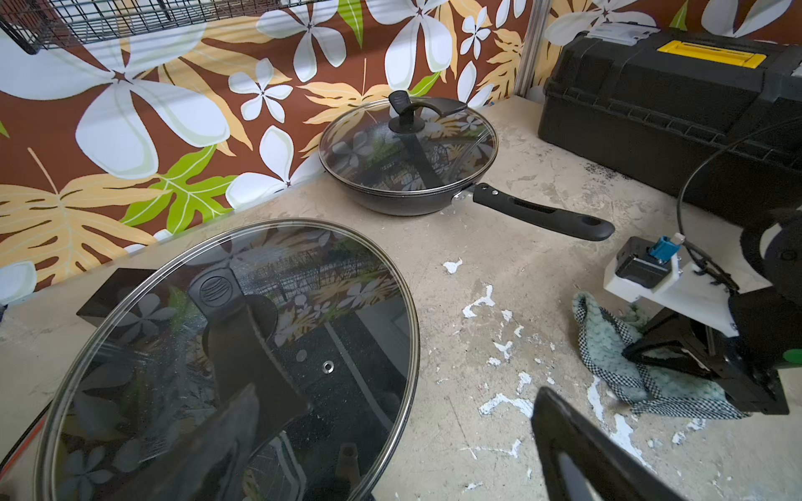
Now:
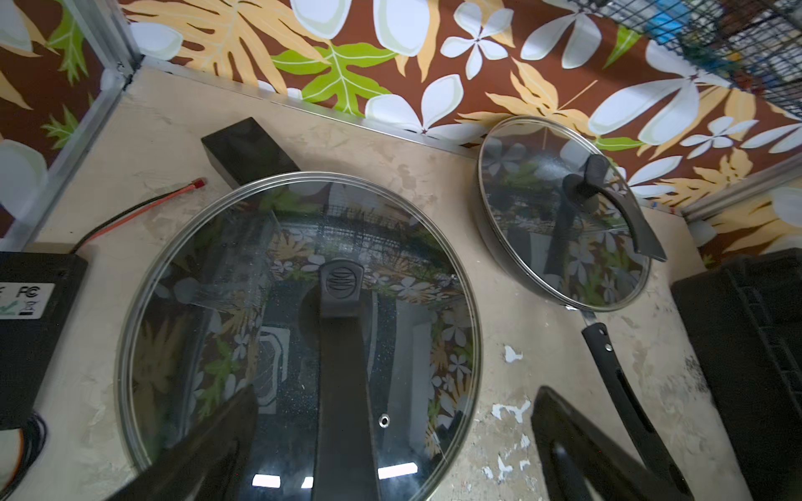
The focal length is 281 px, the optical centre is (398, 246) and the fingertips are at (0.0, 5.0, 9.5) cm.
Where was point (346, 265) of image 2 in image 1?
[212, 275]
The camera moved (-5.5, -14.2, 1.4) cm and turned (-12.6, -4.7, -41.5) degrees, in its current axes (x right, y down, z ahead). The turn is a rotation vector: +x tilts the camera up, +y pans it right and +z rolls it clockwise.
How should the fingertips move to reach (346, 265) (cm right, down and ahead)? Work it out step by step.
Same point in image 1: (212, 275)
Lens distortion: small
Corrected for the turn = (212, 275) rotated by (12.6, 4.7, 41.5) degrees = (282, 95)
Disparity in y = 95 - 265 = -170 px
Pixels from centre = 95 - 246 = -151 px
Depth = (focal length * move down - pixels from centre * move ahead) / disparity = (281 * (-14.2) - (-151) * 1.4) / (-170) = (-3990.2 - (-211.4)) / (-170) = -3778.8 / (-170) = 22.2 cm
Right of the camera = (x - centre x) * depth / focal length = (346 - 398) * 22.2 / 281 = -4.1 cm
Down from the camera = (y - centre y) * depth / focal length = (265 - 246) * 22.2 / 281 = 1.5 cm
Offset = (right, down, depth) - fingertips = (-4.1, 1.5, 22.2) - (0.0, 5.0, 9.5) = (-4.1, -3.5, 12.7) cm
Would closing now pinch that exact spot? no
